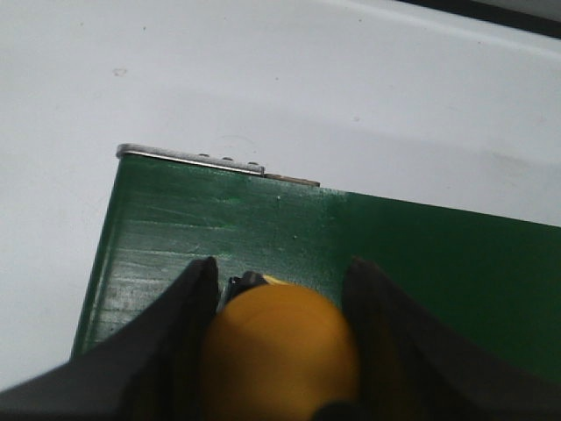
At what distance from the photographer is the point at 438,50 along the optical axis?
38.5 cm

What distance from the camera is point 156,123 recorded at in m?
0.310

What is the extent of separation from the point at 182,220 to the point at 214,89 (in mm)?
135

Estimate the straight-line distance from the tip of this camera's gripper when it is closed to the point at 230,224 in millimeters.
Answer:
127

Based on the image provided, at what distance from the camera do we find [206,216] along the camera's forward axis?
238 mm

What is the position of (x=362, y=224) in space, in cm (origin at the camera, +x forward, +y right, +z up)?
(25.4, 4.8, -1.9)

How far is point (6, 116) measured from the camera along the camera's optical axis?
29.7cm

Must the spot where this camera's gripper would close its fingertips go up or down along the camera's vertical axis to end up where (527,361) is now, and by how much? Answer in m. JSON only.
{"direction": "down", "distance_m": 0.064}

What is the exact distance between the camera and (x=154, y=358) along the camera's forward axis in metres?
0.066

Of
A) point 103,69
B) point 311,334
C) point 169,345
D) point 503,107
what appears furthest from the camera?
point 503,107

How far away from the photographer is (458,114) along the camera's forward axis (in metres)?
0.367

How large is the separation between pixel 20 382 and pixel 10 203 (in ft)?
0.355

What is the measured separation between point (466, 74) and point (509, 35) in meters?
0.071

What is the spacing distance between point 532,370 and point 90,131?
31.5 cm

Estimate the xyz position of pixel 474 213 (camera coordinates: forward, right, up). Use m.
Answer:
(0.269, 0.120, -0.013)

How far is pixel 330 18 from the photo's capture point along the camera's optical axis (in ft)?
1.231

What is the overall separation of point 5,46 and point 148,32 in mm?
100

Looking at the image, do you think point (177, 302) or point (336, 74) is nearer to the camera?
point (177, 302)

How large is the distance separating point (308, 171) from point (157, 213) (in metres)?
0.127

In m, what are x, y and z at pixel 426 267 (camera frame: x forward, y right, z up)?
(0.254, 0.085, -0.044)

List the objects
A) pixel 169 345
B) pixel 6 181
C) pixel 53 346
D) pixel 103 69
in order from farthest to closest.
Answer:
pixel 103 69 > pixel 6 181 > pixel 53 346 > pixel 169 345

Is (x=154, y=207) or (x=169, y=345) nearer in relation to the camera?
(x=169, y=345)

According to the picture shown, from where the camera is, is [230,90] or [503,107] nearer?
[230,90]

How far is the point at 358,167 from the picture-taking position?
0.332 m

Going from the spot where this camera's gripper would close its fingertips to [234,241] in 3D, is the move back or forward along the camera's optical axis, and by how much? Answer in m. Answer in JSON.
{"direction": "forward", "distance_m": 0.121}

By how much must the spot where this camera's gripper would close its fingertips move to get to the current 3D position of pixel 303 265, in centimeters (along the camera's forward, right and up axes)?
(12.5, 1.3, -0.8)

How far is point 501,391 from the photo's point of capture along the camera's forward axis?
57 millimetres
